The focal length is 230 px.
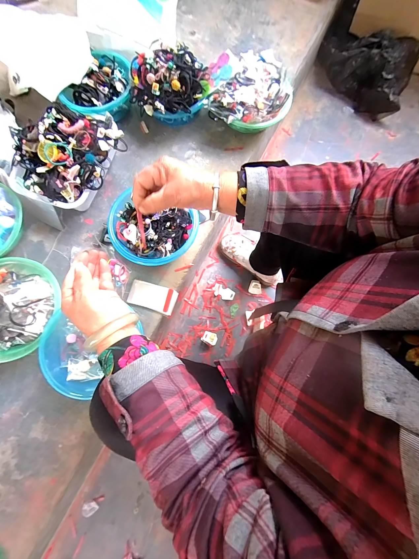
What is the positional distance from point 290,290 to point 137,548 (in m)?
0.849

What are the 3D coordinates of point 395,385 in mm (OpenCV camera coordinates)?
(113, 64, 138)

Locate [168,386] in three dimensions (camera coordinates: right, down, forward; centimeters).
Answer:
(-4.9, 12.8, 27.2)

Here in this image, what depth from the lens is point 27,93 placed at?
738mm

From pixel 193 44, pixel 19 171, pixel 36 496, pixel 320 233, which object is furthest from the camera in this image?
pixel 193 44

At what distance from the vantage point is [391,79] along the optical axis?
0.865 meters

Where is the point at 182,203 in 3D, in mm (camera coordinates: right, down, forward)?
(-35, -100, 300)

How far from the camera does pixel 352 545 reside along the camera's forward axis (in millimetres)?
126

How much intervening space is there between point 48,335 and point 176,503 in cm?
45.7

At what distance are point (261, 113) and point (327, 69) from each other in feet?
2.230

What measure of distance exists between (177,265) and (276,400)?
465mm

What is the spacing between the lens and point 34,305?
1.756 feet

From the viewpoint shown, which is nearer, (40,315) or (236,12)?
(40,315)

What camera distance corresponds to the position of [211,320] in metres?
0.783

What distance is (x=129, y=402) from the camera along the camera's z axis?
0.261 meters

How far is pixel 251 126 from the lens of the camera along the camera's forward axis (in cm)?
66.1

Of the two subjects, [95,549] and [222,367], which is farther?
[95,549]

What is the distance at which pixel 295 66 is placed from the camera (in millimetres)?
798

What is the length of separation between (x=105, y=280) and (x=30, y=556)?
66.6 centimetres

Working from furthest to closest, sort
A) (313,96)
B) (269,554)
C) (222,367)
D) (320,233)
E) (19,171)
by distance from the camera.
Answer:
(313,96) → (19,171) → (222,367) → (320,233) → (269,554)

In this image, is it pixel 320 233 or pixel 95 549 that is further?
pixel 95 549

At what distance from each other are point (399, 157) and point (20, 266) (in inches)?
56.14

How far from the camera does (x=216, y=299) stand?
0.797 metres
